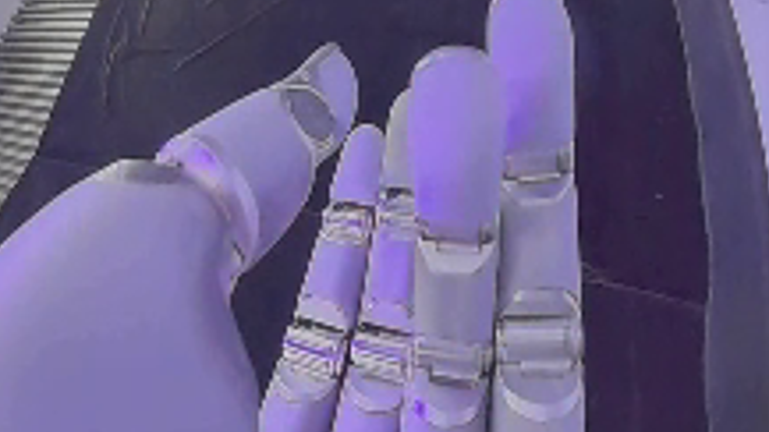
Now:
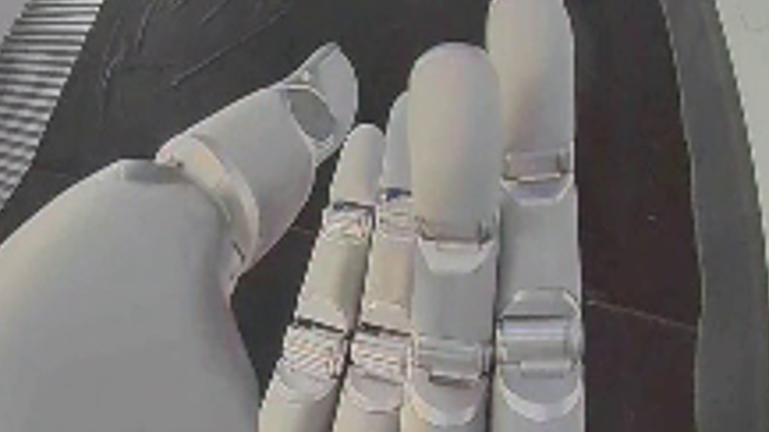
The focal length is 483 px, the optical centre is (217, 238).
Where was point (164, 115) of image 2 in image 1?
[168, 101]
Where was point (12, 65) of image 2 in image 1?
[15, 54]
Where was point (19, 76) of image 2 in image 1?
[22, 64]
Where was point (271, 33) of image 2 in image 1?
[274, 15]
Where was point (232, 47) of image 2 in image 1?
[235, 30]
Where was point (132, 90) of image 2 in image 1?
[136, 75]
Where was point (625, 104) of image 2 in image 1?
[632, 82]
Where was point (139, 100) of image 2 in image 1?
[143, 85]
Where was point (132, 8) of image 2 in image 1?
out of view
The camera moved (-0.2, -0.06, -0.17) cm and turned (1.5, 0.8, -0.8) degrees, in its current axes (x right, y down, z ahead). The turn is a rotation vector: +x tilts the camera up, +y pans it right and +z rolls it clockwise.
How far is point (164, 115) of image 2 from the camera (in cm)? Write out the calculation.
In image 1: (168, 101)
Lens distortion: too large to triangulate
Estimated depth ≈ 116.3 cm
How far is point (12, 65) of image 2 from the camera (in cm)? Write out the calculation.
In image 1: (15, 54)
Lens distortion: too large to triangulate
Estimated depth ≈ 156.8 cm
